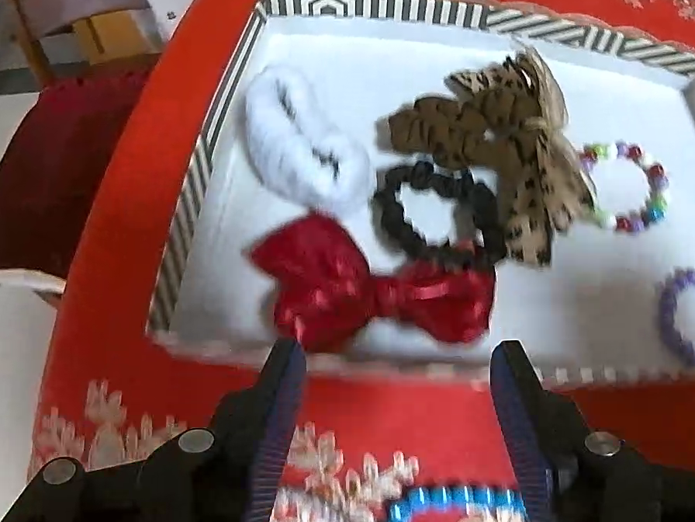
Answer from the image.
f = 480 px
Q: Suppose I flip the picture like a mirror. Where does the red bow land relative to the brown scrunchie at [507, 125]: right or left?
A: right
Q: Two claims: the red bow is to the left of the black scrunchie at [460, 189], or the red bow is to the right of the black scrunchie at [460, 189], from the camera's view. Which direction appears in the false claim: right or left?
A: right
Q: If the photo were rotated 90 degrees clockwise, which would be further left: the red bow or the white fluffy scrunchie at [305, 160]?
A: the red bow
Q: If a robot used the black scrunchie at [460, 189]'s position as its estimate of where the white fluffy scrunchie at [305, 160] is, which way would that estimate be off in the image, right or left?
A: right
